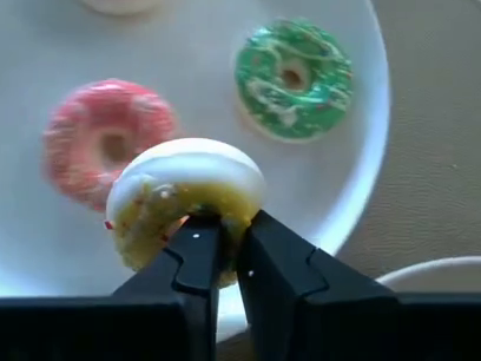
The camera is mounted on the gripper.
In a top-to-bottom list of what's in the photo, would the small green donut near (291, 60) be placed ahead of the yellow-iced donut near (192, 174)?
Yes.
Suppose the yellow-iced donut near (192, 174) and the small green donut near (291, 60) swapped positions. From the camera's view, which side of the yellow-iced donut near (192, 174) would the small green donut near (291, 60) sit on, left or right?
Left.
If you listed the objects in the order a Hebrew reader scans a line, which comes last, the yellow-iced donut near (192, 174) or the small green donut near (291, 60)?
The yellow-iced donut.
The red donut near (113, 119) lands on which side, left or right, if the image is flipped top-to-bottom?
Left.
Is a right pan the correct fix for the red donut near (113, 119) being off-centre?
No.
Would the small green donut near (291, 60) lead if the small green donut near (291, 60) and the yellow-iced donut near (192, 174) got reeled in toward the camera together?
No.
